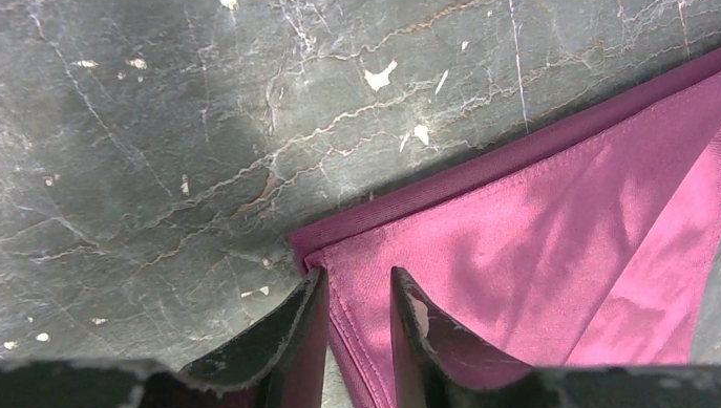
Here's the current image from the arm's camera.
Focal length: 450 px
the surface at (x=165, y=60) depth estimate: 10.9cm.
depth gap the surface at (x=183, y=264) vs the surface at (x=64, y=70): 2.9cm.
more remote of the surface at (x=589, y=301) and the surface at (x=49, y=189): The surface at (x=589, y=301).
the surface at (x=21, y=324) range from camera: 11.6cm.
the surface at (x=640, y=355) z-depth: 29.1cm.
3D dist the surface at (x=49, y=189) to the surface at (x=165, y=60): 4.1cm.
